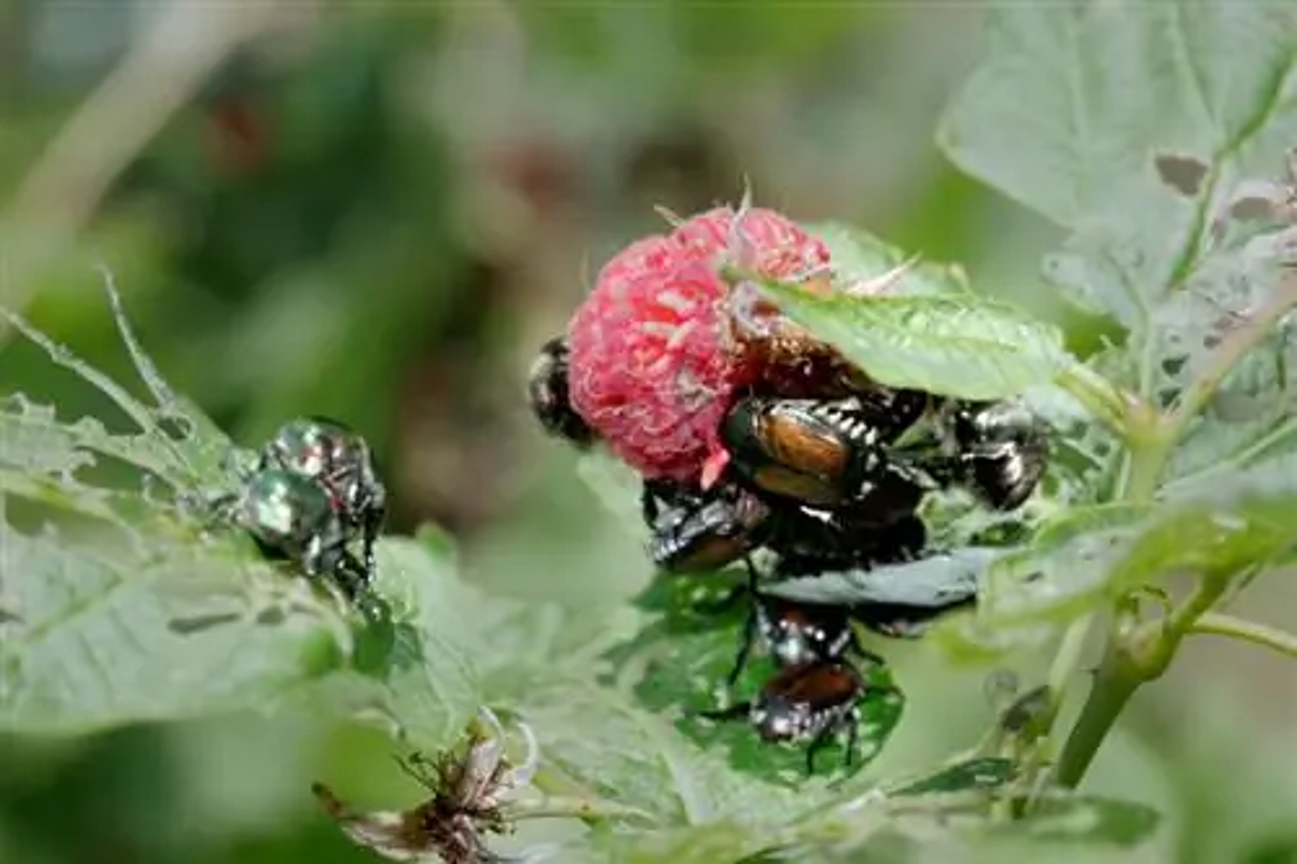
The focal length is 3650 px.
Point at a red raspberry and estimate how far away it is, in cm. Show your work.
Position in the image: (673, 338)
Endpoints: (613, 452), (745, 211)
Span in pixels = √((745 - 613)² + (452 - 211)²) = 275 px
Real span ≈ 1.8 cm
Distance from the camera = focal length · real span / span in pixels = 3650 · 1.8 / 275 = 23.9 cm
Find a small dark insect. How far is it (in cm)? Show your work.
Position in the image: (805, 707)
Endpoints: (699, 714), (865, 694)
Span in pixels = √((865 - 699)² + (714 - 694)²) = 167 px
Real span ≈ 1.1 cm
Distance from the camera = focal length · real span / span in pixels = 3650 · 1.1 / 167 = 24.0 cm
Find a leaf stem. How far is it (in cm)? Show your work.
Position in the image: (1132, 673)
Endpoints: (1057, 779), (1210, 574)
Span in pixels = √((1210 - 1057)² + (779 - 574)²) = 256 px
Real span ≈ 1.5 cm
Distance from the camera = focal length · real span / span in pixels = 3650 · 1.5 / 256 = 21.4 cm
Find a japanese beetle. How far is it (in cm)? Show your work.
Position in the image: (813, 447)
Endpoints: (722, 442), (916, 476)
Span in pixels = √((916 - 722)² + (476 - 442)²) = 197 px
Real span ≈ 1.2 cm
Distance from the camera = focal length · real span / span in pixels = 3650 · 1.2 / 197 = 22.2 cm
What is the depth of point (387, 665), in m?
0.218
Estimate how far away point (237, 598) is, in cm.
20.9
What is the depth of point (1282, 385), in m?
0.236
